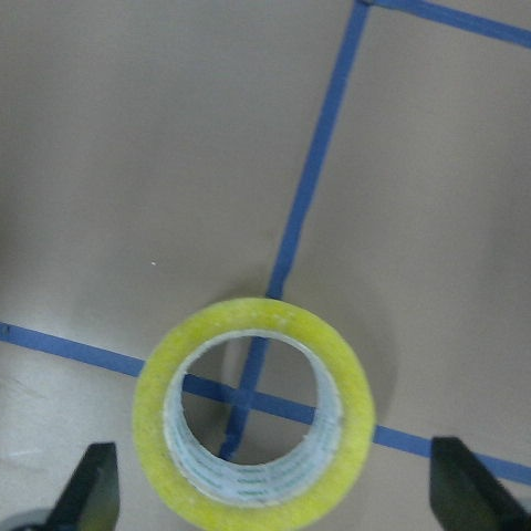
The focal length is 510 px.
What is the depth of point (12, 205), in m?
0.284
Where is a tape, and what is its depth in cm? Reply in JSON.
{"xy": [285, 492], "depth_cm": 24.1}
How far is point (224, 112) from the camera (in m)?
0.284
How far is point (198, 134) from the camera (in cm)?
28.4
